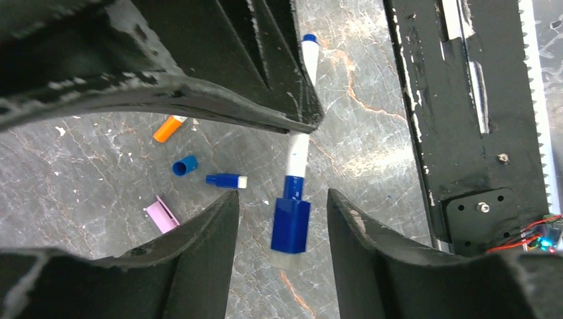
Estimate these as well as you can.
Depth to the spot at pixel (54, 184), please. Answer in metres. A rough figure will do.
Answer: 0.31m.
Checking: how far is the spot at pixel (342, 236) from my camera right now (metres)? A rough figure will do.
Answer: 0.10m.
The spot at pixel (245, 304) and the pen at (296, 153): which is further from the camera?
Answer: The spot at pixel (245, 304).
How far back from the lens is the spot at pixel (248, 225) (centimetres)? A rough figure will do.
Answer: 31cm.
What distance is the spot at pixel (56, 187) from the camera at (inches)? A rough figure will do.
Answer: 12in.
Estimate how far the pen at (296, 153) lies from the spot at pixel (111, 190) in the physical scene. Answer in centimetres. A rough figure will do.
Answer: 26cm.
